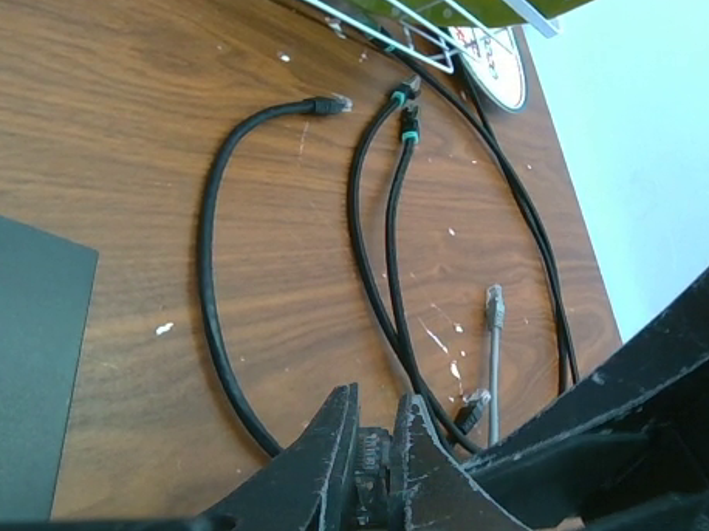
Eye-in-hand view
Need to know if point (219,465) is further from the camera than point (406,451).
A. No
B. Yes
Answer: B
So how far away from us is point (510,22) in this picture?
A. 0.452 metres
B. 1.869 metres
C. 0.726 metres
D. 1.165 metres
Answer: A
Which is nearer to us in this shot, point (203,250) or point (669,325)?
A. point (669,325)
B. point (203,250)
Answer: A
